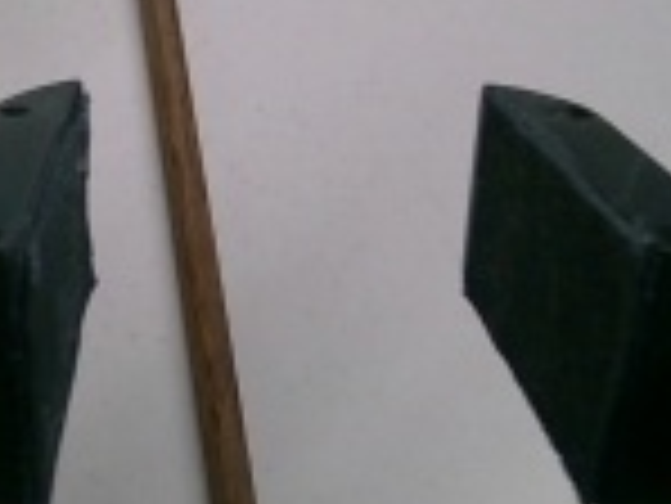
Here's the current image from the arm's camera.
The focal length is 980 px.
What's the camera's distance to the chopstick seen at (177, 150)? about 0.168m
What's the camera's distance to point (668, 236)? about 0.081m
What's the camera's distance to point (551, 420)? about 0.094m
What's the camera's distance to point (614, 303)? about 0.083m
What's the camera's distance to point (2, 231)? about 0.074m
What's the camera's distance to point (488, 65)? about 0.217m
